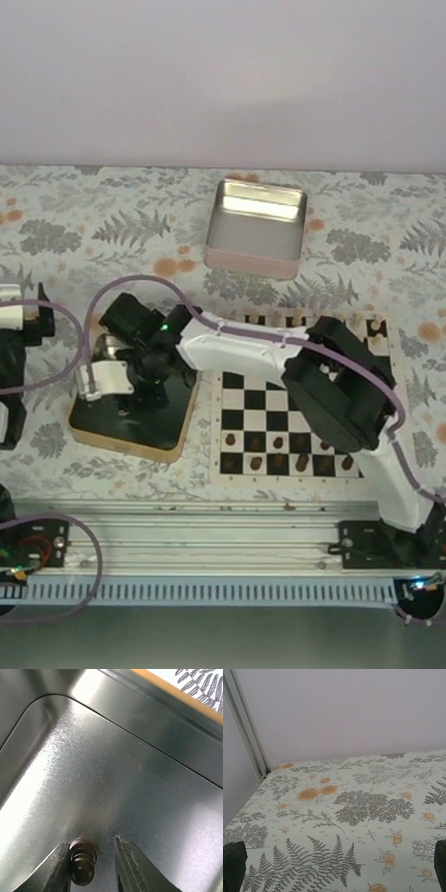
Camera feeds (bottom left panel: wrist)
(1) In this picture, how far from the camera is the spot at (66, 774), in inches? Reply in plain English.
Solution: The camera is separated from the spot at (66, 774) by 4.3 inches.
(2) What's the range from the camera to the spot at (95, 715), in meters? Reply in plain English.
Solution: From the viewpoint of this photo, the spot at (95, 715) is 0.112 meters away.
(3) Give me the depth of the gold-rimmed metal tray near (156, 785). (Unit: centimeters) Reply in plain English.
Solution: The distance from the camera to the gold-rimmed metal tray near (156, 785) is 11.5 centimeters.
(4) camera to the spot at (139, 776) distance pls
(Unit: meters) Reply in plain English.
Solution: From where the picture was taken, the spot at (139, 776) is about 0.114 meters away.
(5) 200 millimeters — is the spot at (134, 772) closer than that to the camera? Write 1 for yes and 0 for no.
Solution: 1
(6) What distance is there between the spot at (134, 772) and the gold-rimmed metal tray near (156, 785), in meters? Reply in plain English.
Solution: The gold-rimmed metal tray near (156, 785) lies at a distance from the spot at (134, 772) of about 0.014 meters.
